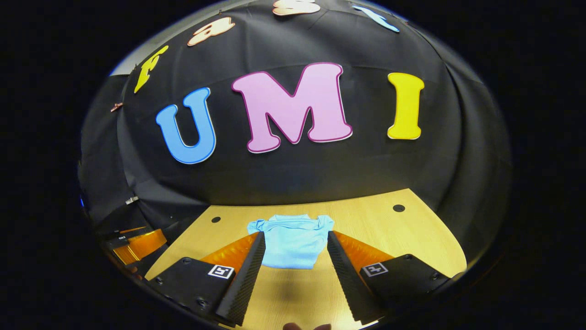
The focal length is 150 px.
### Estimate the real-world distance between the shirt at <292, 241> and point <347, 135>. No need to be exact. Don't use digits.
Eighteen inches.

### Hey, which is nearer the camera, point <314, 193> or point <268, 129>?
Point <268, 129>.

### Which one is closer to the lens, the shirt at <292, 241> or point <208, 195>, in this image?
The shirt at <292, 241>.

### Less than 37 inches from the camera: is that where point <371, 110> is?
Yes.

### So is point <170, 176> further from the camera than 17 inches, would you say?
Yes.

